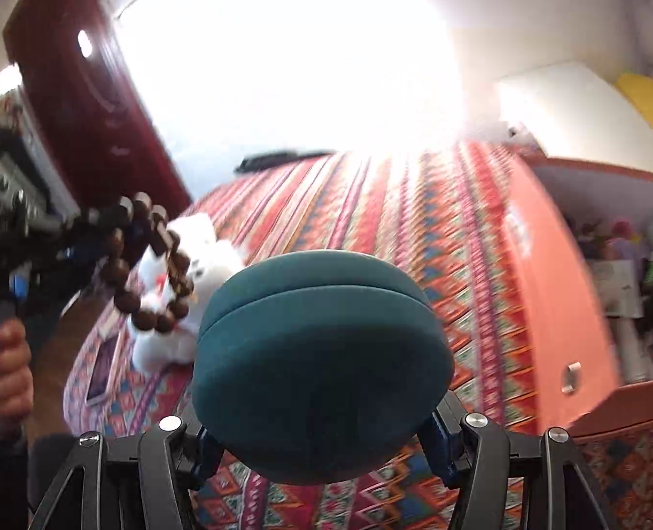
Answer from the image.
What's the camera depth reading for point <192, 87>? In inches, please. Roughly is fine.
=> 30 inches
Which would the camera see as farther away: the flat dark phone at <104, 371> or point <417, 171>?
=> Point <417, 171>
What distance separates the flat dark phone at <104, 371> from point <358, 115>? In inches, please. Roughly is fine.
=> 34 inches
So how far is point <266, 194> from point <474, 310>? In inches, please. Roughly is fine.
=> 23 inches
Find the depth of point <266, 194>. In inches, please. Roughly is fine.
=> 30 inches
What's the depth to point <358, 115>? In inches, please. Roughly is fine.
=> 30 inches
